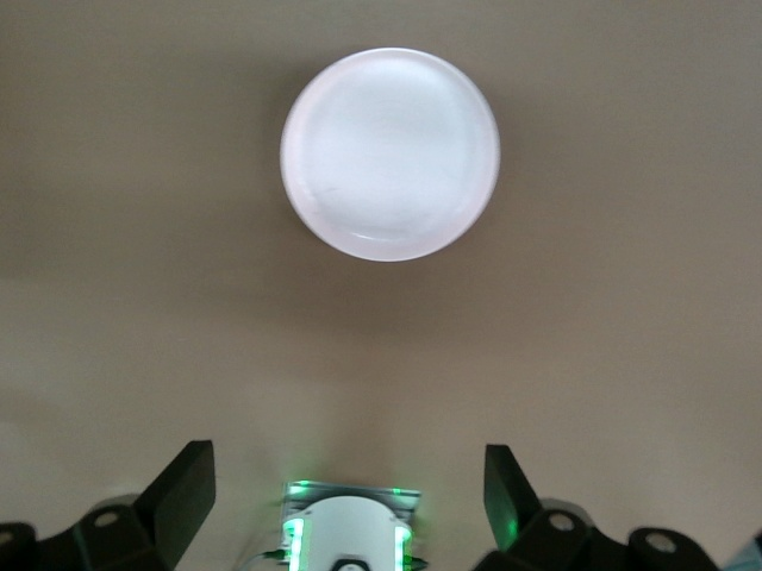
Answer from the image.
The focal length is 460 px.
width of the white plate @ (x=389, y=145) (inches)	7.3
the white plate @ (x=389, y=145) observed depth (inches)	15.9
